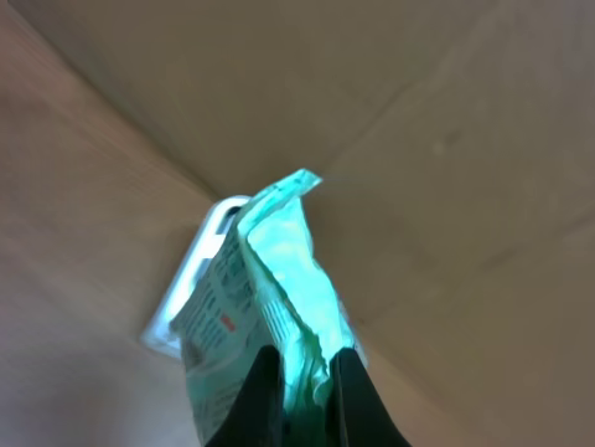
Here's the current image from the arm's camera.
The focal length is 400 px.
1. What distance is the spot at pixel (398,65) from the camera at?
It's 25.7 centimetres away.
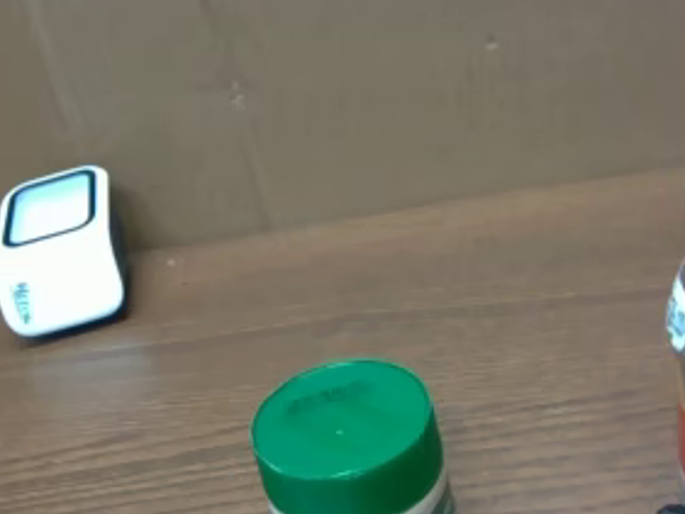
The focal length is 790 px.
2. What distance is the spot at pixel (135,325) from the camera at?
It's 55.6 centimetres away.
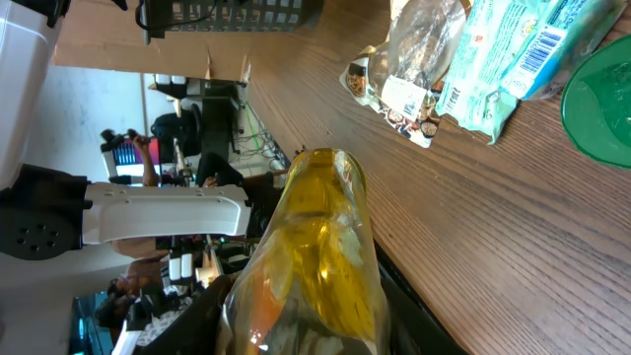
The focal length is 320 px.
3. What distance is the spot at pixel (412,306) from the camera at?
It's 7.3 centimetres away.
